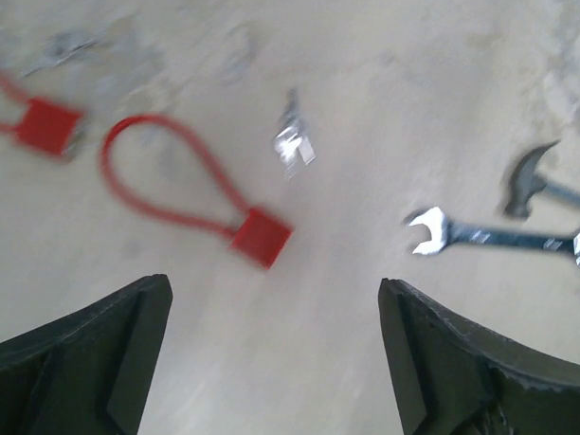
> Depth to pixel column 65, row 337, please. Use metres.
0.087
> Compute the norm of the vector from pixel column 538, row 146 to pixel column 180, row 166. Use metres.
0.273
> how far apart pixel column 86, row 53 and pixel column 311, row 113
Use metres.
0.158
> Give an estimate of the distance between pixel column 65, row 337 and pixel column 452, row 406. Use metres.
0.083
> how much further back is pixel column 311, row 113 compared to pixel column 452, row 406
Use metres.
0.212
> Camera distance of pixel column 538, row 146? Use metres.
0.314
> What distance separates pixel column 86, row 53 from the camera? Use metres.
0.276
